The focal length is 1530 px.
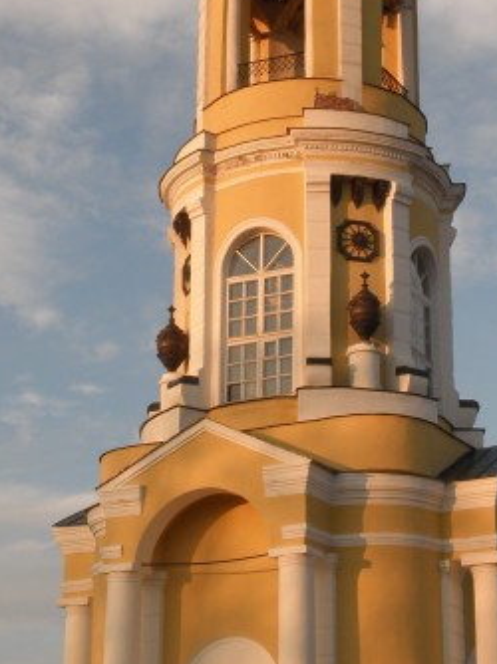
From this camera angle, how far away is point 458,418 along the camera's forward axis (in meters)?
25.8

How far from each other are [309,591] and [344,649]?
1.10m

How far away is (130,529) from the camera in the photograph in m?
22.6

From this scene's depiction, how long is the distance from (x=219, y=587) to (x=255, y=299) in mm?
4577

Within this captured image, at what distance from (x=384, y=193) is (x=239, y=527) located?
588 cm

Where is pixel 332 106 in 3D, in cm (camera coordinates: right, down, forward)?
(137, -368, 2480)

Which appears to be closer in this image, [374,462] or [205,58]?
[374,462]

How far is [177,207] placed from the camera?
26.0m

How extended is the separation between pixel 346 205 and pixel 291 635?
721 cm

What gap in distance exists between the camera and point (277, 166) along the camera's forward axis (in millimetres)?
24664

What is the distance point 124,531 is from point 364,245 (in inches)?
229

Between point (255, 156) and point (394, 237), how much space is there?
263 centimetres

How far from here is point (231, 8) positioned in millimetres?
26463

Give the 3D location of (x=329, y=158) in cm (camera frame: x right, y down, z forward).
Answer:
(128, -278, 2439)

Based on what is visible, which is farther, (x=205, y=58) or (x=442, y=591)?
(x=205, y=58)

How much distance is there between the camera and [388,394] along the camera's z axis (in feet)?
75.2

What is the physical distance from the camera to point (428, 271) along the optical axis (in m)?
25.9

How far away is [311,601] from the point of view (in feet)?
68.9

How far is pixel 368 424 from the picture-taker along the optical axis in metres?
22.2

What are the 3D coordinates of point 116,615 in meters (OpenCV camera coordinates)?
(-1.85, 3.98, 22.24)
